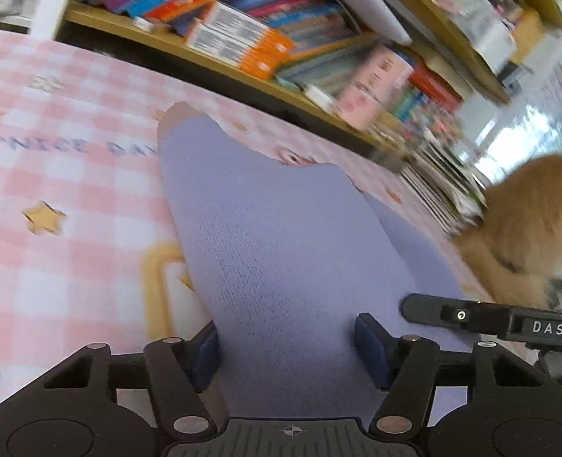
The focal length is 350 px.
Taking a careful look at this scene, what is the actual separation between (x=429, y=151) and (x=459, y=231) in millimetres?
192

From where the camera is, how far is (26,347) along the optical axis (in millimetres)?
113

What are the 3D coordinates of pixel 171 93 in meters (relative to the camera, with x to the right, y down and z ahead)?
(-0.135, -0.165, 0.388)

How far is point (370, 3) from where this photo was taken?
43.3 cm

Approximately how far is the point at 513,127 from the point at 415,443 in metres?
1.619

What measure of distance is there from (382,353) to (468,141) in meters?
0.868

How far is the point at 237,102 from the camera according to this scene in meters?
0.487

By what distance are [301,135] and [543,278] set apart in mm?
503

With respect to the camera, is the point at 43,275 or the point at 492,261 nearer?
the point at 43,275

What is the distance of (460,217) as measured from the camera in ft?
1.956

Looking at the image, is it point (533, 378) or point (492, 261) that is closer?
point (533, 378)

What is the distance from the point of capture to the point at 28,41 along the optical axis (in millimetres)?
292

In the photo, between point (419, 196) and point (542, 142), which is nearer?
point (419, 196)

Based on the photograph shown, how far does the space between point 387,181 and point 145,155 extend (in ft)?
1.592

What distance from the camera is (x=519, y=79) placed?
0.673 meters

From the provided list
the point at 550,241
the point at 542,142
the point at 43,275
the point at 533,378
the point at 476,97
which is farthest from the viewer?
the point at 542,142

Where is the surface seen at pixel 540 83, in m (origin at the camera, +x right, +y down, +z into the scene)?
(0.664, -0.385, 0.652)

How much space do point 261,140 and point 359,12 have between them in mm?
311

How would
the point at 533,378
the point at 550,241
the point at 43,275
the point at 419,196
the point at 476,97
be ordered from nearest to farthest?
the point at 533,378 < the point at 43,275 < the point at 550,241 < the point at 419,196 < the point at 476,97

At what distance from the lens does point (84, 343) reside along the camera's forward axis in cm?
13.3

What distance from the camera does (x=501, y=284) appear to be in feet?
1.698

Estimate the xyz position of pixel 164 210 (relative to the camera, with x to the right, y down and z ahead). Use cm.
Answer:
(-8.1, -1.3, 23.1)

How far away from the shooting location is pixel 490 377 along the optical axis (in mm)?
67
